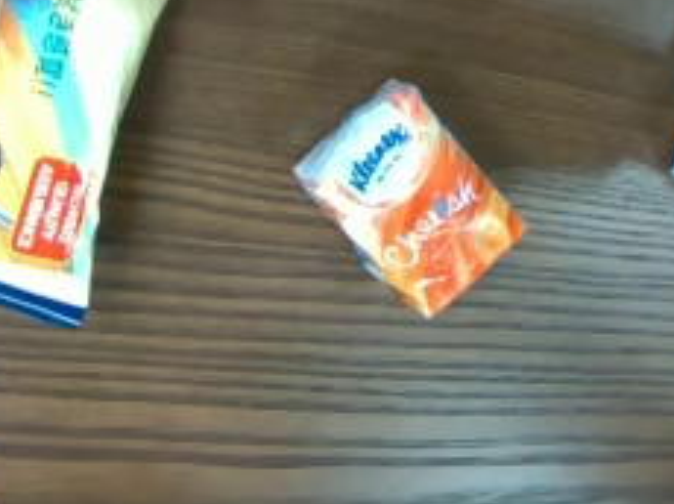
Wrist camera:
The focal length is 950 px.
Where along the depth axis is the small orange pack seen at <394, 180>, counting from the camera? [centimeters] 32.9 centimeters
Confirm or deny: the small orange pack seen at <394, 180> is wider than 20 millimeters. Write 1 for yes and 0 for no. 1
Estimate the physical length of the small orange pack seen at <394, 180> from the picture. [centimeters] 7.4 centimeters
